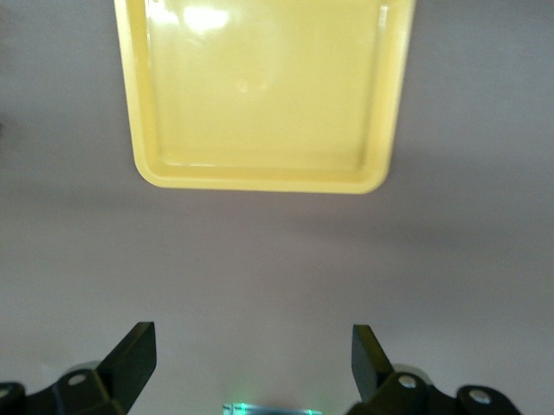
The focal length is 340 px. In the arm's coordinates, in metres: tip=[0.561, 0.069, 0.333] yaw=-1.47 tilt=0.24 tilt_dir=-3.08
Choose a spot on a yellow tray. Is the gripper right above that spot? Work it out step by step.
Yellow tray: at (254, 94)
Spot straight below the gripper: (270, 171)
Offset right in the image ≈ -0.020 m
Offset up in the image ≈ 0.102 m
Image right, in the arm's axes = (cos(yaw), sin(yaw)) = (cos(-1.47), sin(-1.47)) = (0.101, -0.995)
Image up, in the arm's axes = (-sin(yaw), cos(yaw)) = (0.995, 0.101)
Move = offset right × image right + offset up × image up = -0.020 × (0.101, -0.995) + 0.102 × (0.995, 0.101) = (0.099, 0.030) m
Target = tip + move = (0.561, 0.069) + (0.099, 0.030) = (0.660, 0.099) m
Distance to move = √(0.099² + 0.030²) = 0.103 m
Lined up (within 0.02 m)? 0.103 ≥ 0.02, so no
